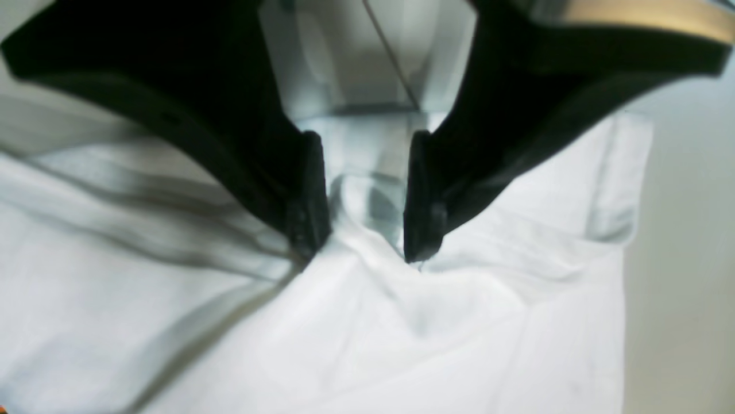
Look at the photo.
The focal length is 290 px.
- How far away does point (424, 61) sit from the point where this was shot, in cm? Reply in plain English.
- Seen from the camera, point (424, 61) lies at a depth of 12.4cm.
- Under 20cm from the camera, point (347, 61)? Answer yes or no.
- yes
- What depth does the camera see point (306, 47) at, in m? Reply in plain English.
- Along the camera's viewing axis, point (306, 47) is 0.112m out.
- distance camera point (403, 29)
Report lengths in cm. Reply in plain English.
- From where the picture was taken, point (403, 29) is about 11.9cm away.
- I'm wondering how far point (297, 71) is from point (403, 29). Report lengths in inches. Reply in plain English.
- Point (403, 29) and point (297, 71) are 1.8in apart.
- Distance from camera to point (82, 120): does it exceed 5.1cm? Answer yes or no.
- yes
